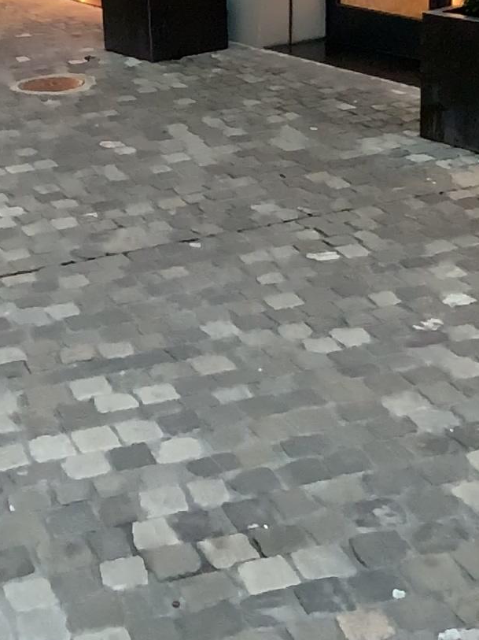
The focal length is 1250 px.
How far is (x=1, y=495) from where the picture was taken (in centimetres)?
255

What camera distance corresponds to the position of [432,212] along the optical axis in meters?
4.13

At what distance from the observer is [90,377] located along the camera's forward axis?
3.04 m

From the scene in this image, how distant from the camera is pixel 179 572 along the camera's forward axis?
2297 mm

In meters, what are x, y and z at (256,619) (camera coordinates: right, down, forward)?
(0.03, 0.50, 2.16)

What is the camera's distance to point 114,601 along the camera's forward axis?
87.3 inches

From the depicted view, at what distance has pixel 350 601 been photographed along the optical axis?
2.20 meters

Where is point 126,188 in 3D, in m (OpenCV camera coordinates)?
(-0.41, -0.47, 4.45)

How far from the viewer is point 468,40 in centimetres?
466

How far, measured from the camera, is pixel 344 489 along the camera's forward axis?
2.55 metres

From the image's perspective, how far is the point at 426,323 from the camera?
130 inches

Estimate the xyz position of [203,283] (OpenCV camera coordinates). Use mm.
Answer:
(-105, -107, 3609)
